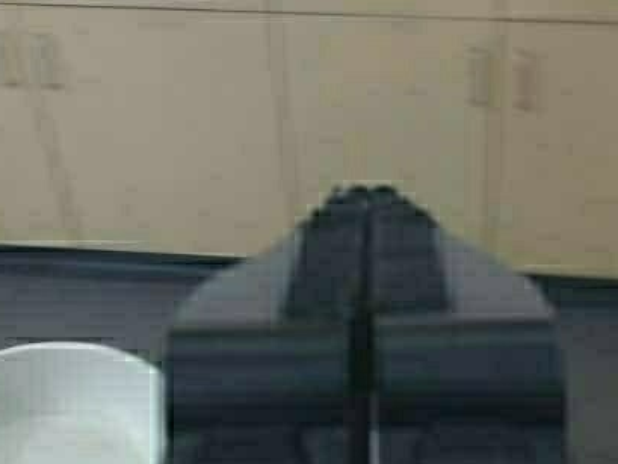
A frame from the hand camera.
The depth of the spot at (38, 11) is 1.65 m.
The scene depth at the spot at (259, 182) is 1.81 m.
The camera sees the spot at (30, 123) at a depth of 1.81 m.
distance from the spot at (254, 145) to the spot at (177, 92) is roughly 0.17 m
The range from the camera to the spot at (254, 145) is 1.76 m.
The spot at (259, 182) and the spot at (593, 47) are 0.66 m apart.
In this image, the depth of the spot at (593, 47) is roughly 1.51 m.
The picture puts the spot at (177, 92) at a depth of 1.70 m.
